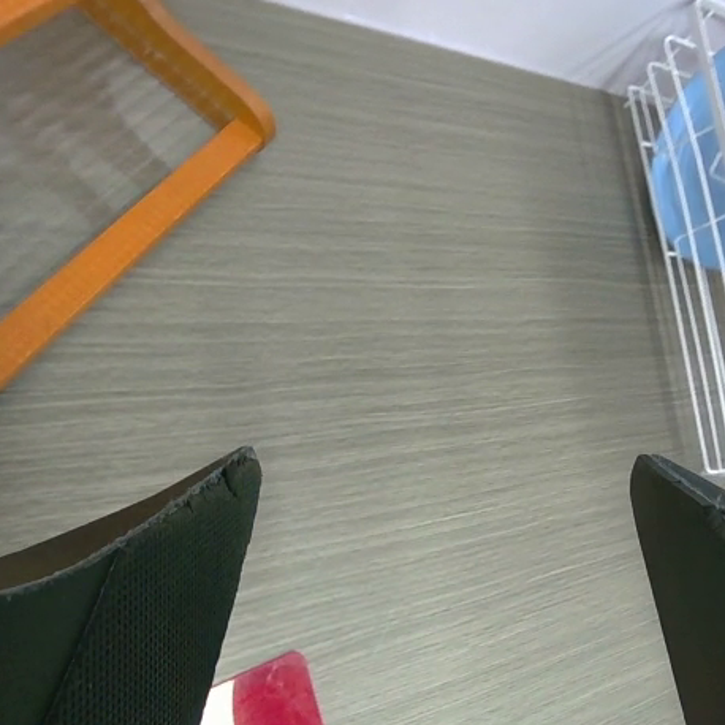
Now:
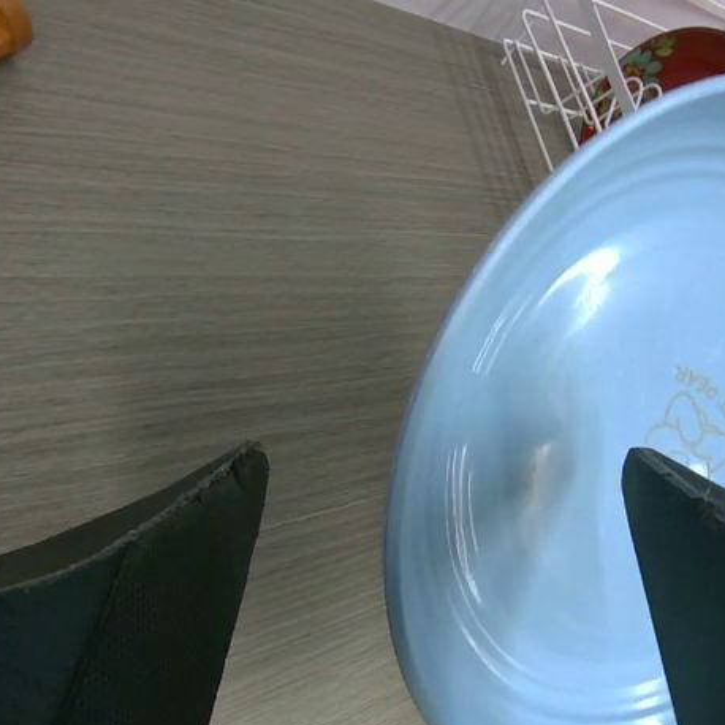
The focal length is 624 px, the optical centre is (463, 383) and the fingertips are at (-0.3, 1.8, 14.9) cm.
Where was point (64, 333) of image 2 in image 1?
[286, 366]
